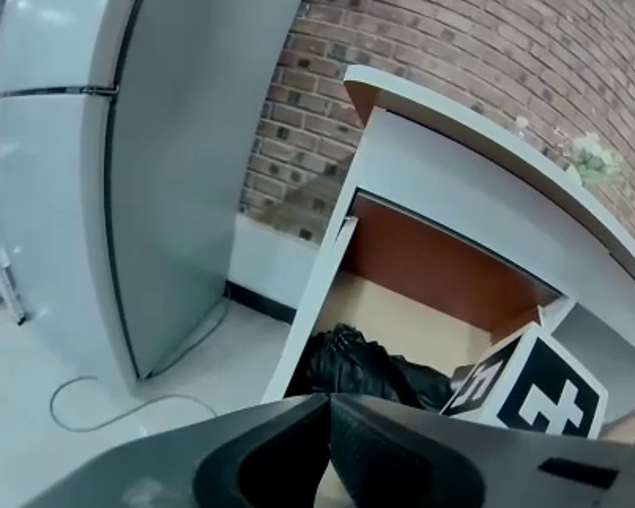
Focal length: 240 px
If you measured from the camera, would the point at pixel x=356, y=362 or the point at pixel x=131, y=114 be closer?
the point at pixel x=356, y=362
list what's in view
fridge-like unit, open drawer, black crumpled item, marker cube, cable, white flowers, gripper
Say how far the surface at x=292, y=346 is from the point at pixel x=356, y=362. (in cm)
6.1 centimetres
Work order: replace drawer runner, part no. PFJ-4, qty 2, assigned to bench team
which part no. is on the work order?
PFJ-4
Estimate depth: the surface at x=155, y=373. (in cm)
56.6 centimetres
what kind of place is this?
It's an indoor room with a brick wall and a pale floor.
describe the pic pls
A gripper faces an open drawer holding something black and crumpled, with a black-and-white marker cube by it and a fridge-like unit to the left.
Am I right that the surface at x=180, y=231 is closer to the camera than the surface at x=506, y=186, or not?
no
